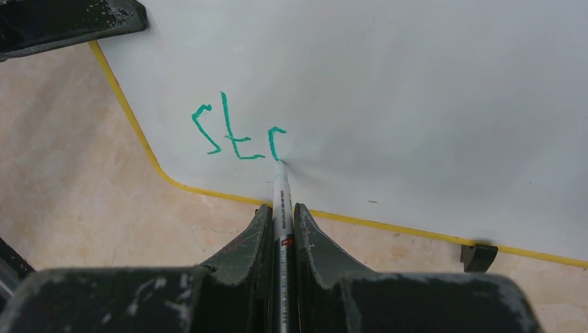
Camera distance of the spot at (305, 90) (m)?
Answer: 0.159 metres.
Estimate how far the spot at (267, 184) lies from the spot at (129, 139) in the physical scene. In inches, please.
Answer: 7.0 inches.
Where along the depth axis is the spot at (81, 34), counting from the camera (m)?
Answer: 0.152 metres.
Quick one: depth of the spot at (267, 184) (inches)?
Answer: 8.8 inches.
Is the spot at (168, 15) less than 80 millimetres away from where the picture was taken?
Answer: No.
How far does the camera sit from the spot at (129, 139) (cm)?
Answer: 30.7 centimetres.
